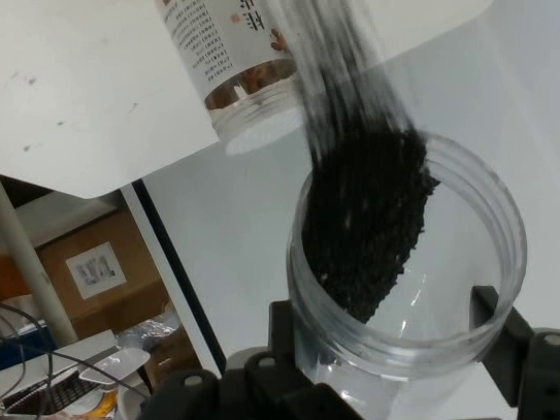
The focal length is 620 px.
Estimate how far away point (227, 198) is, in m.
1.137
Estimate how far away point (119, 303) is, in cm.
134.3
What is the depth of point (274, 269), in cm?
113.4
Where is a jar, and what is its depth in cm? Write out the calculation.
Location: (230, 43)
Edges: (192, 80), (284, 38)
Size in pixels = sqrt((284 - 192)^2 + (80 - 38)^2) = 101 px
Actual size ≈ 6.0 cm
Depth = focal length * actual size / size in pixels = 620 * 6.0 / 101 = 36.8 cm
